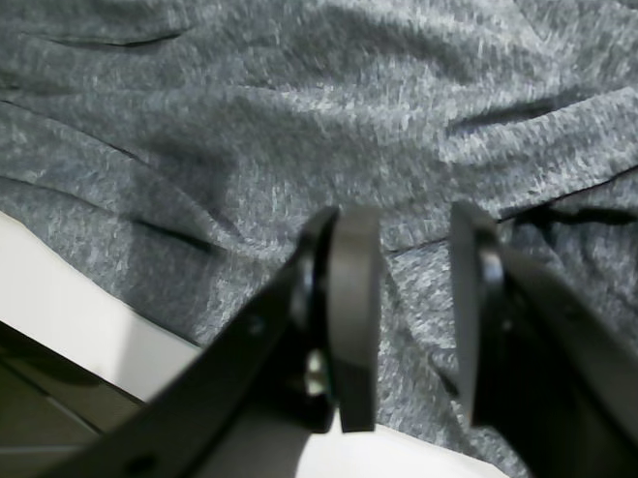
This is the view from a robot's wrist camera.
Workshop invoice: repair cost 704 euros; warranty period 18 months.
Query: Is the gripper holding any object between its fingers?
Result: No, there does not appear to be anything held between the gripper's fingers.
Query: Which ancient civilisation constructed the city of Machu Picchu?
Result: The Inca civilisation
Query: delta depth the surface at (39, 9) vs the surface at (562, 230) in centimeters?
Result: 18.8 centimeters
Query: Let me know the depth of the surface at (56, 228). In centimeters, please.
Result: 36.7 centimeters
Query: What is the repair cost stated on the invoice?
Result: 704 euros
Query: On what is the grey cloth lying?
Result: On a white surface
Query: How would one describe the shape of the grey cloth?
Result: It is spread out in an irregular shape with several folds and creases.
